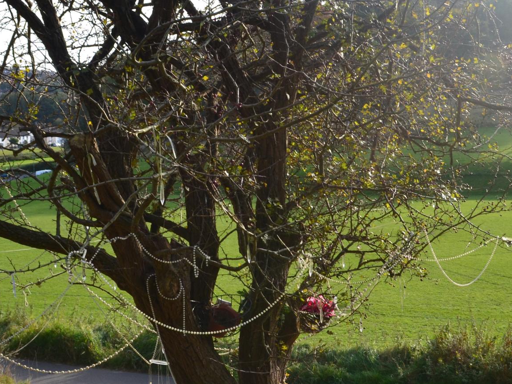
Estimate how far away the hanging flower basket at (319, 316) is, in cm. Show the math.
Opposite edges: (297, 313), (335, 313)
Actual size ≈ 24.0 cm
Apparent size = 335 − 297 = 38 px
Focal length ≈ 810 px
Depth = focal length × actual size / apparent size = 810 × 24.0 / 38 = 511.6 cm
